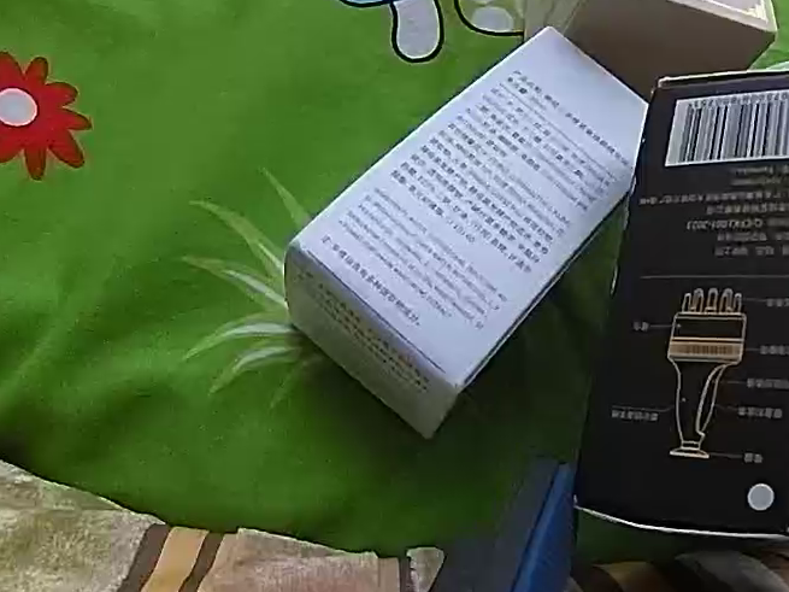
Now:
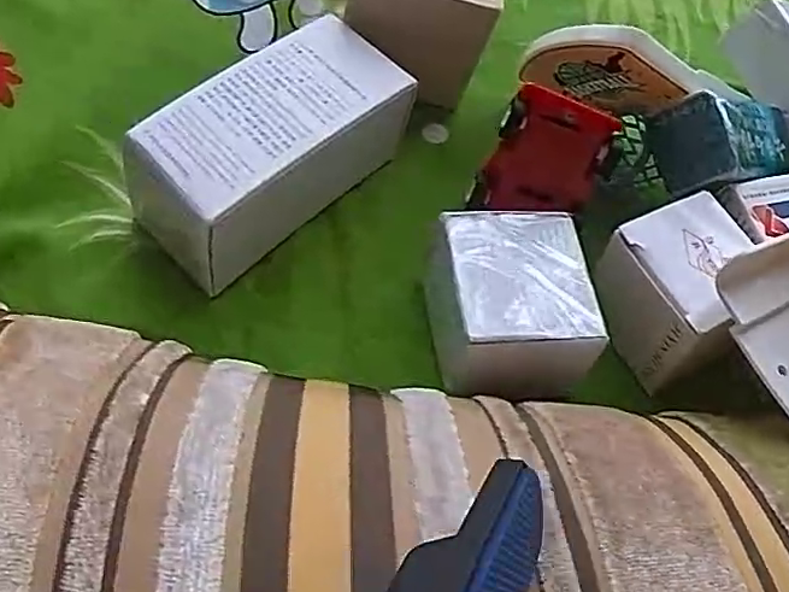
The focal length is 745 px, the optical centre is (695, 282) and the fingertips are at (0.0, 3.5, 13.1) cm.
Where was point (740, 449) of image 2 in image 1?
out of view
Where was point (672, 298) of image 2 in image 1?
out of view
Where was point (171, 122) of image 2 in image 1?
[362, 221]
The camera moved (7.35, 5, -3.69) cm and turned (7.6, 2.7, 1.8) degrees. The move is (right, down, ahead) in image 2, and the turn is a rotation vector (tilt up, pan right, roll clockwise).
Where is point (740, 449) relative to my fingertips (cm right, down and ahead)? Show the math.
In image 1: out of view, so can't triangulate
Estimated depth ≈ 18.2 cm
Right of the camera = (x − centre x) × depth ÷ focal length = (740 − 695) × 18.2 ÷ 745 = 1.1 cm
Down from the camera = (y − centre y) × depth ÷ focal length = (449 − 282) × 18.2 ÷ 745 = 4.1 cm
From the fingertips = (right, down, depth) − fingertips = (1.1, 4.1, 18.2) − (0.0, 3.5, 13.1) = (1.1, 0.6, 5.1) cm
Would closing now pinch that exact spot? no
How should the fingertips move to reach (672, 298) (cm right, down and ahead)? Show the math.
In image 1: out of view, so can't triangulate
Estimated depth ≈ 20.7 cm
Right of the camera = (x − centre x) × depth ÷ focal length = (672 − 695) × 20.7 ÷ 745 = -0.6 cm
Down from the camera = (y − centre y) × depth ÷ focal length = (298 − 282) × 20.7 ÷ 745 = 0.4 cm
From the fingertips = (right, down, depth) − fingertips = (-0.6, 0.4, 20.7) − (0.0, 3.5, 13.1) = (-0.6, -3.1, 7.6) cm
Would closing now pinch that exact spot? no
